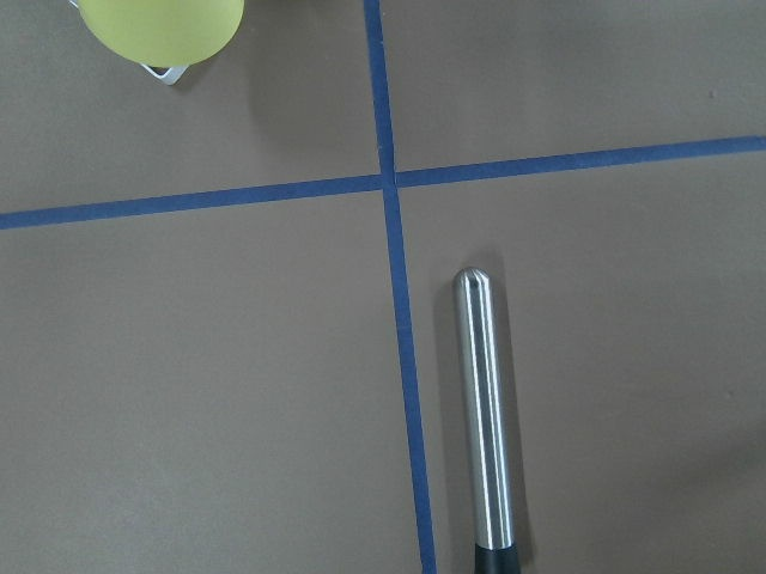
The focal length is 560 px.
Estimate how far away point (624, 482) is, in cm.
36.3
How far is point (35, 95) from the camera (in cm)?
34.2
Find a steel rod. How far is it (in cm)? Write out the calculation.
Pixel: (485, 408)
Endpoints: (466, 422), (504, 420)
Span in the image = √((504 - 466)² + (422 - 420)²) = 38 px
Real span ≈ 2.4 cm
Distance = focal length · real span / span in the image = 560 · 2.4 / 38 = 35.4 cm
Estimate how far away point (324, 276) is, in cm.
35.2
